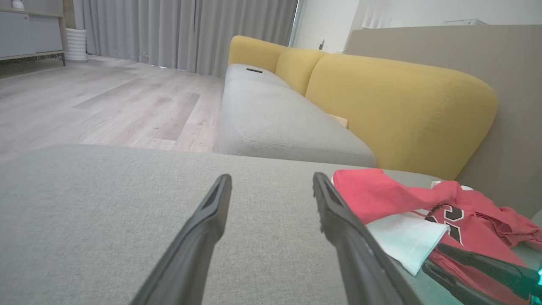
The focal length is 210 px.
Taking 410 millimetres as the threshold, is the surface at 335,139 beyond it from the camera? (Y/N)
Y.
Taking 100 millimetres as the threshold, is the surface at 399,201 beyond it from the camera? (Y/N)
Y.
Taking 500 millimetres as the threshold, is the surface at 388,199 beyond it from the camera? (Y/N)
N.
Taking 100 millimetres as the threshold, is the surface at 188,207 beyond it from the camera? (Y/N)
Y.
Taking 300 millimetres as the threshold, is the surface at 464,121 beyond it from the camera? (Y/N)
Y.
